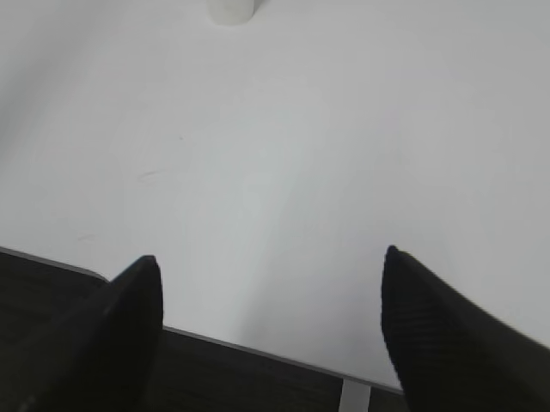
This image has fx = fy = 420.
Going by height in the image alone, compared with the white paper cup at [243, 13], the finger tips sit lower.
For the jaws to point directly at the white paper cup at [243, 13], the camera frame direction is up.
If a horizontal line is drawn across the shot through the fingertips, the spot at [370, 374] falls below it.
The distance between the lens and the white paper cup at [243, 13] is 47.9 centimetres.
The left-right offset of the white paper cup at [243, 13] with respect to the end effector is 2.5 centimetres left.
